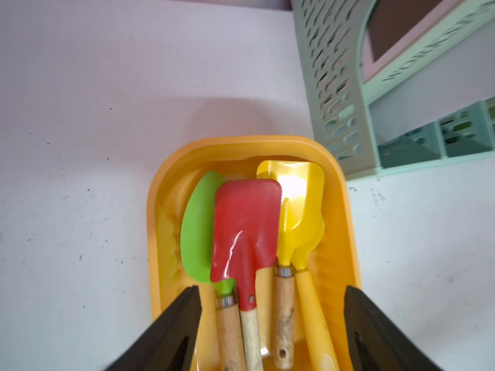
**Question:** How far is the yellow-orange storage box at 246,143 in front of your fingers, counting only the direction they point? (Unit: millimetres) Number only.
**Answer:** 102

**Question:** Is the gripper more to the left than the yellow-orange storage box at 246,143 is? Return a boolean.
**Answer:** false

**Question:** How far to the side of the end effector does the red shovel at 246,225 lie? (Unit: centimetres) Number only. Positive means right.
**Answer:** -2.2

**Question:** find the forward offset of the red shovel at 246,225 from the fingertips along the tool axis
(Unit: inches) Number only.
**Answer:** 3.4

